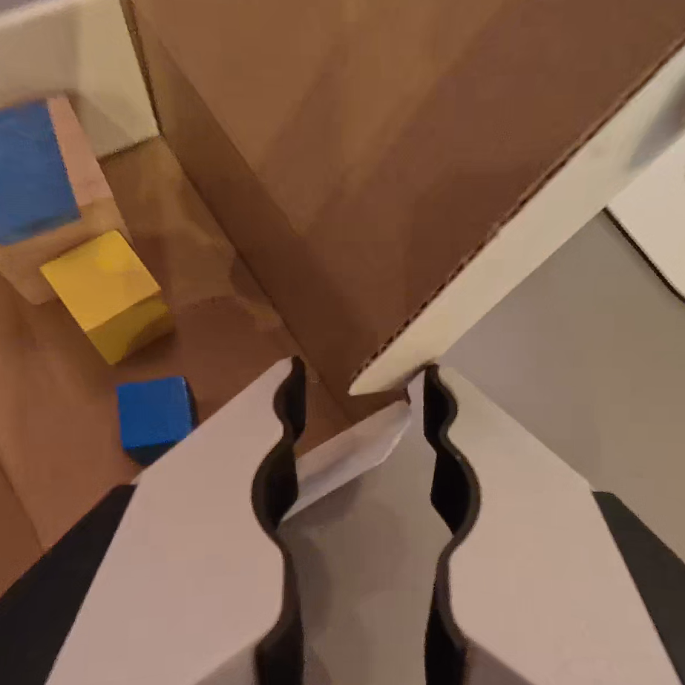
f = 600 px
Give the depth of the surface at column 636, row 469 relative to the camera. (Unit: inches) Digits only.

8.3

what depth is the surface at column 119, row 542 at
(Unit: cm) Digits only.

8.1

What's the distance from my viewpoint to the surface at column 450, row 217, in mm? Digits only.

136

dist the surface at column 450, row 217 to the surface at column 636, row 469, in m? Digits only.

0.134

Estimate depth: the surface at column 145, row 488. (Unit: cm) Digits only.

9.2

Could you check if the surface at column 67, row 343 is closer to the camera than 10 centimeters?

no

